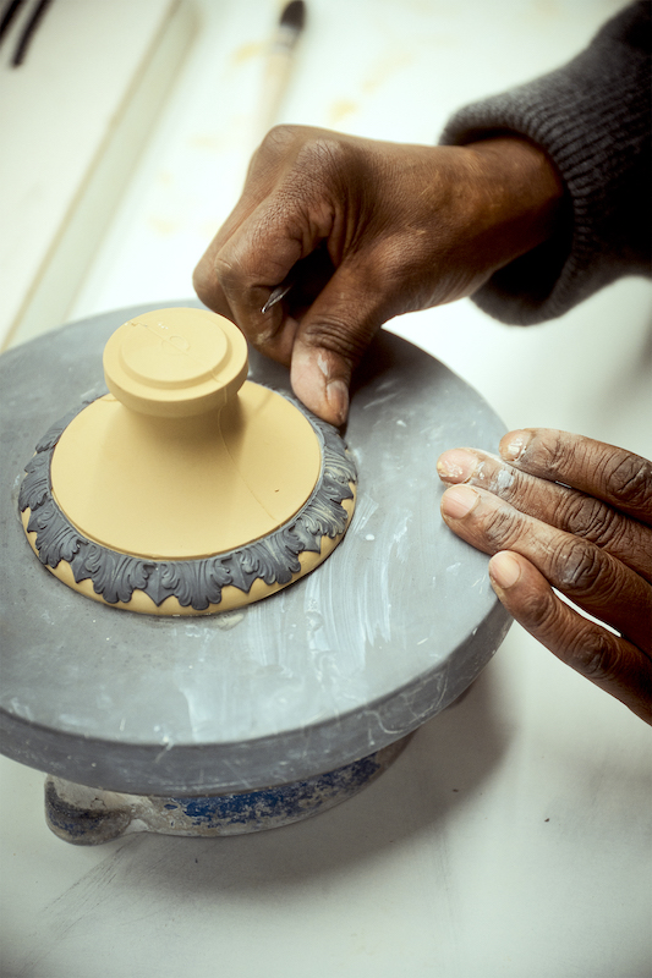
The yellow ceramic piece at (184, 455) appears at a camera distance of 0.32 meters.
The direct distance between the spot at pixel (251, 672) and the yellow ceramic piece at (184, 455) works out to 0.08 meters.
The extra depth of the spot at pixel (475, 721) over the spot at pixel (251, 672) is 0.10 meters.
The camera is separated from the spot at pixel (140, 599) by 0.30 meters.
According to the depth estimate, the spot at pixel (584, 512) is 0.34 meters from the camera.
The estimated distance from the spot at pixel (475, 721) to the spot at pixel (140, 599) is 0.17 meters.
